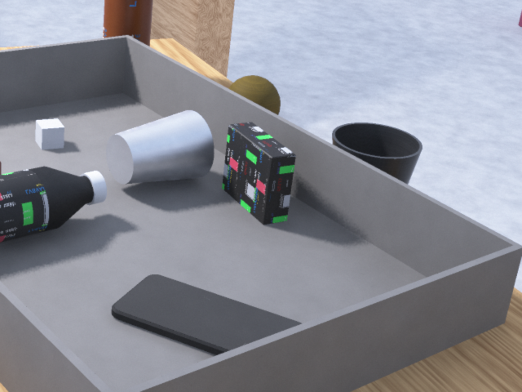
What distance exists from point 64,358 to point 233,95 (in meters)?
0.513

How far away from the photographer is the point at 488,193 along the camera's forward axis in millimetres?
2645

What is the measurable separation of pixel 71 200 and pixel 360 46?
9.549 ft

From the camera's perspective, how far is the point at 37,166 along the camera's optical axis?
1042 mm

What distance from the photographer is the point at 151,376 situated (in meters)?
0.742

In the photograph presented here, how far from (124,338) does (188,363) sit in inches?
2.24

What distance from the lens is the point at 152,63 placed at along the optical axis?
1.198 m

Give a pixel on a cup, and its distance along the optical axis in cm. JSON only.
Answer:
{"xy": [162, 150], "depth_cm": 99.2}

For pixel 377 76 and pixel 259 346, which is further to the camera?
pixel 377 76

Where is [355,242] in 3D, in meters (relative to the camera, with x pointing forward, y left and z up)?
(0.969, -0.090, -0.045)

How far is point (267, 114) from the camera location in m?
1.053

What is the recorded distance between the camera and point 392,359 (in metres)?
0.778

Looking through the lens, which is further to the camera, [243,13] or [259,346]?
[243,13]

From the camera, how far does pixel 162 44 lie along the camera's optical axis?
4.807 feet

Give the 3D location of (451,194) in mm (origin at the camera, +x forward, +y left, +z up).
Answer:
(2614, -491, 3)

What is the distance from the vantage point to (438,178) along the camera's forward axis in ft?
8.858

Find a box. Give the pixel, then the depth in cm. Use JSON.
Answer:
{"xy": [258, 172], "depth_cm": 97.4}

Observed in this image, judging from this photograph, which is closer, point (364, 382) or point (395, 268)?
point (364, 382)

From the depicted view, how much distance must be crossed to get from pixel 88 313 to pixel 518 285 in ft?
5.177
